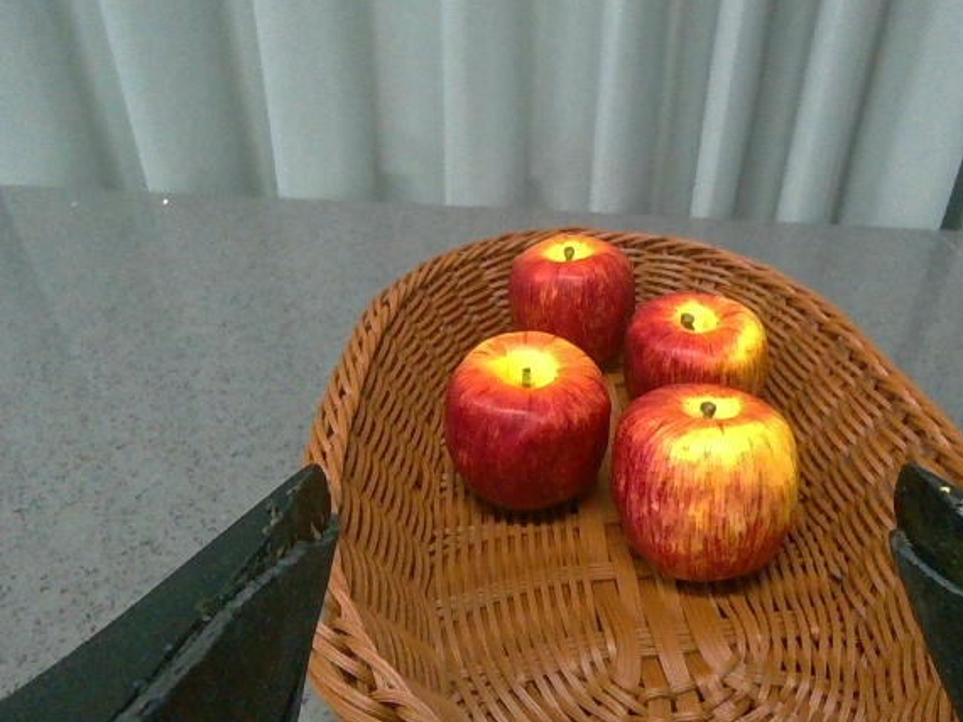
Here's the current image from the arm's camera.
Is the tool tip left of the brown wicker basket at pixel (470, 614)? nope
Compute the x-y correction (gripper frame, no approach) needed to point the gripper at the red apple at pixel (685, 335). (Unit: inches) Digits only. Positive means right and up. [2.3, -3.3]
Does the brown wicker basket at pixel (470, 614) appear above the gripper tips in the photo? nope
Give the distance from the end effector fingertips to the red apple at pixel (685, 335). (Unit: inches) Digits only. 8.4
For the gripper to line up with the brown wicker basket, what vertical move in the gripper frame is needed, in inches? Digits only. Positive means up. -5.5
